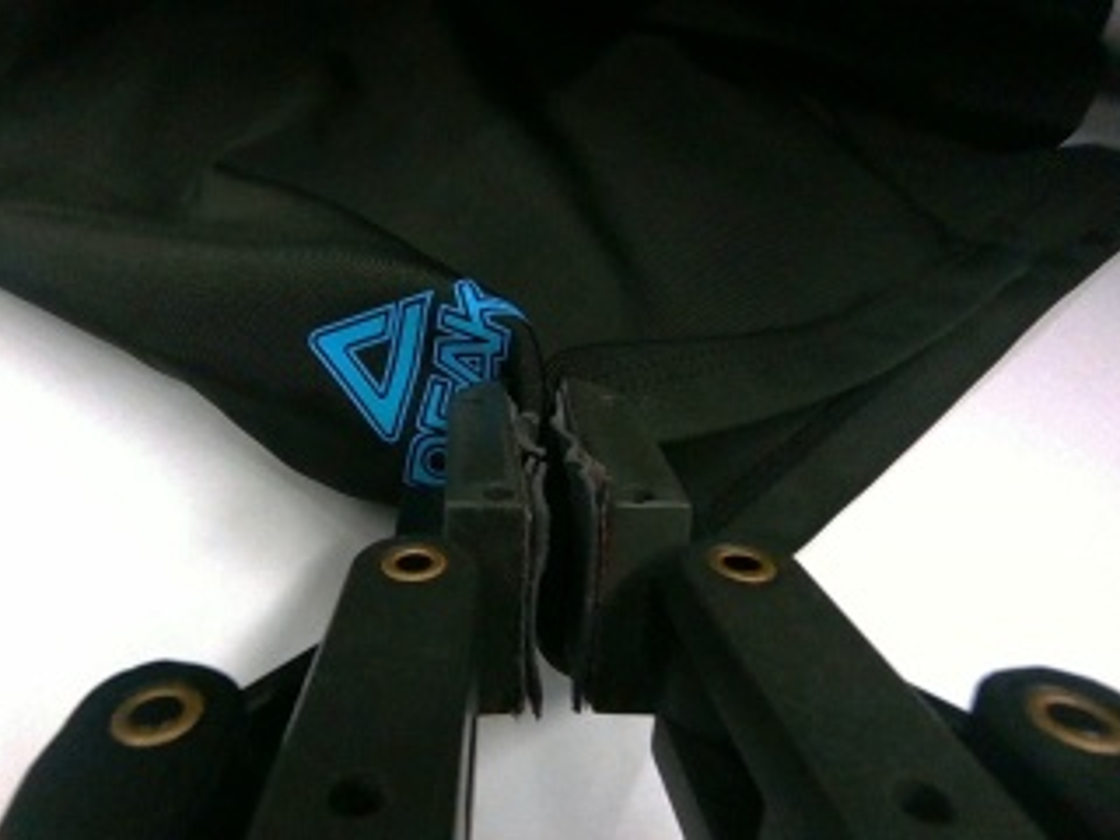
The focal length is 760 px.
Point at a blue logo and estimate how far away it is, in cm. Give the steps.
Pixel: (372, 344)
Edges: (364, 417), (515, 308)
Size in pixels = sqrt((515 - 364)^2 + (417 - 308)^2) = 186 px
Actual size: about 3.0 cm
Depth = focal length * actual size / size in pixels = 760 * 3.0 / 186 = 12.3 cm
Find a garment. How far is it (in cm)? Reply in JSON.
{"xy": [733, 208], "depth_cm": 17.2}
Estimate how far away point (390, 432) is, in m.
0.123
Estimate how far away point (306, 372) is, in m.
0.128
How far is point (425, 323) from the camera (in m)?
0.124
